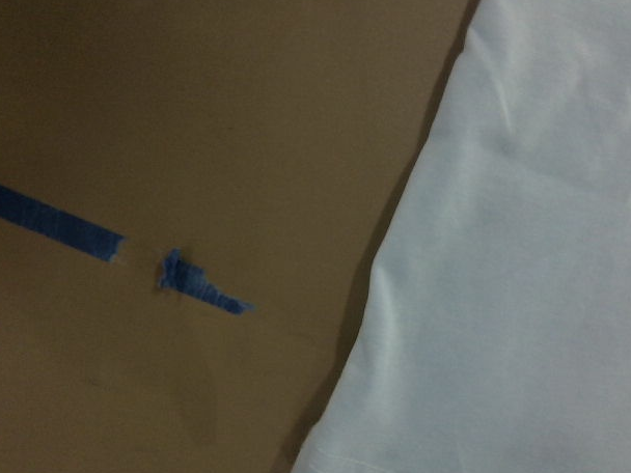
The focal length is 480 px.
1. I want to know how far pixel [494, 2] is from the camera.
It's 7.3 inches away.
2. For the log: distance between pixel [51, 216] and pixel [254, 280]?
Approximately 2.9 inches.
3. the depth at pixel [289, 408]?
The camera is 7.0 inches from pixel [289, 408].
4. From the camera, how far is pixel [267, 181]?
Pixel [267, 181] sits about 6.9 inches away.
